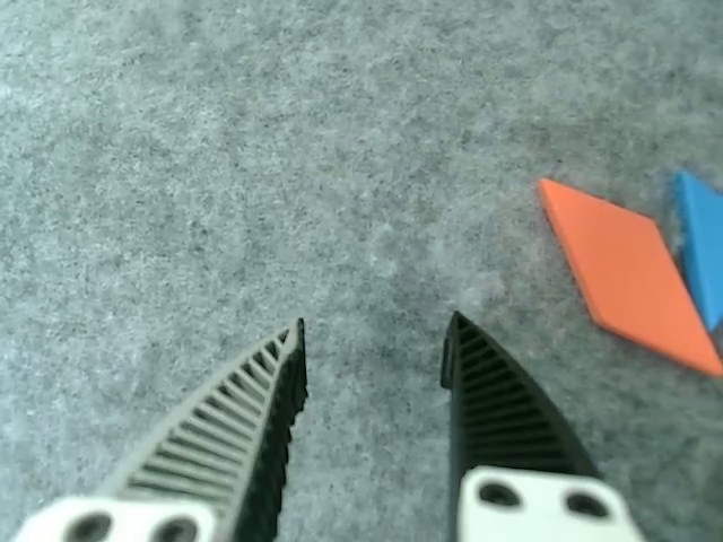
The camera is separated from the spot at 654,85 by 172 millimetres.
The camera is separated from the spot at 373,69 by 186 millimetres.
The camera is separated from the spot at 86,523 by 69 millimetres.
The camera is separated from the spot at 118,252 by 186 millimetres.
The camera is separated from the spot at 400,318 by 166 millimetres.
